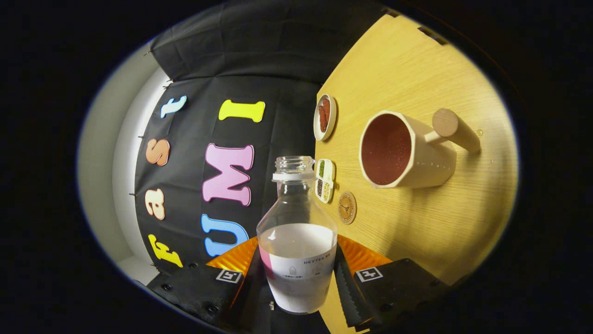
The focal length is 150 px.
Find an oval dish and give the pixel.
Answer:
(324,117)

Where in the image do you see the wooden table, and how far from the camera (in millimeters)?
(417,232), 169 millimeters

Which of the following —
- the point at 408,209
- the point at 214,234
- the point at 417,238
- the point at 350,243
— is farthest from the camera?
the point at 214,234

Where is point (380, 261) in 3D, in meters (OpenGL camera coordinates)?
(0.056, -0.072, -0.079)

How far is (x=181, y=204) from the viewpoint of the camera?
2.251 feet

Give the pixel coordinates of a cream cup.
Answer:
(403, 150)

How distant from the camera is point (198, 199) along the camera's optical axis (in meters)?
0.707

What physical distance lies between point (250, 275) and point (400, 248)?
0.248m

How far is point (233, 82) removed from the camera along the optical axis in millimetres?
830

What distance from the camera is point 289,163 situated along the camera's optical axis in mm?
104

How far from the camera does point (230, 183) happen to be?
74.5 cm

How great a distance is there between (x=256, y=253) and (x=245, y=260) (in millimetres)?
13

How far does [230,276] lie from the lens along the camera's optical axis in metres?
0.061

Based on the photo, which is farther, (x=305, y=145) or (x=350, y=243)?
(x=305, y=145)

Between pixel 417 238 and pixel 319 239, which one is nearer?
pixel 319 239

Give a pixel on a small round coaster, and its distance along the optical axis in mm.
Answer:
(347, 208), 388 mm

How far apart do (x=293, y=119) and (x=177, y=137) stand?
78.6 cm

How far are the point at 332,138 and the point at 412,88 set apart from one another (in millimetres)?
367

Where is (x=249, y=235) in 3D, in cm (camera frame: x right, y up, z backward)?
(-28.0, -38.7, -72.0)

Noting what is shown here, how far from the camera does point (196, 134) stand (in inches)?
29.59

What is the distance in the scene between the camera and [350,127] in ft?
1.406
